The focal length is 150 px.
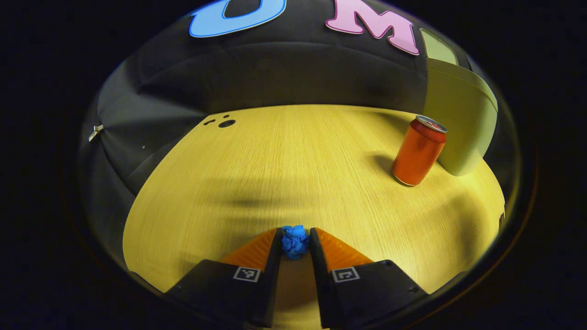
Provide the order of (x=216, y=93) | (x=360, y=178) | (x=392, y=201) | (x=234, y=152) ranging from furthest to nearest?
(x=216, y=93) > (x=234, y=152) > (x=360, y=178) > (x=392, y=201)

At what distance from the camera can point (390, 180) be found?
208mm

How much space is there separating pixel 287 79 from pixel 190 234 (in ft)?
1.57

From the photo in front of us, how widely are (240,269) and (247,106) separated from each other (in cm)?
51.7

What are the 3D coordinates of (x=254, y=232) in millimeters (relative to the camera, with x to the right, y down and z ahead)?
(-46, 83, 152)

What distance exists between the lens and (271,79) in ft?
1.19

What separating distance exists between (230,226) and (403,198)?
25.0 centimetres

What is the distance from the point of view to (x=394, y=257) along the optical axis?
112 mm

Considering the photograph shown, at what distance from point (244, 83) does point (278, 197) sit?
40.5 cm

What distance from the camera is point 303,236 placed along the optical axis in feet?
0.43

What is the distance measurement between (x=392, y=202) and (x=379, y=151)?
5.66 inches

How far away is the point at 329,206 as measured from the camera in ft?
0.59

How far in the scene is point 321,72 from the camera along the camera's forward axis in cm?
34.6

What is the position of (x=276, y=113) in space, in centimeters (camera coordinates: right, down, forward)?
(-5.4, -19.5, 42.3)

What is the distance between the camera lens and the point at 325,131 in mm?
330

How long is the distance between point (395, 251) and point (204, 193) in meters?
0.28

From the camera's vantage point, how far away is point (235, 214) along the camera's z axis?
16.9cm

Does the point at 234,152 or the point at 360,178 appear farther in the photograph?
the point at 234,152

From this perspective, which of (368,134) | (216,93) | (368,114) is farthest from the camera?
(368,114)

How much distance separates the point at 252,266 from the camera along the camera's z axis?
7.3 centimetres

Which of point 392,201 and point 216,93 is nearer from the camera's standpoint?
point 392,201

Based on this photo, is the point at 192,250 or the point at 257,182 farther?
the point at 257,182

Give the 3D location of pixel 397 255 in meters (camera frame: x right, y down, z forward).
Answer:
(0.124, 0.118, 0.113)
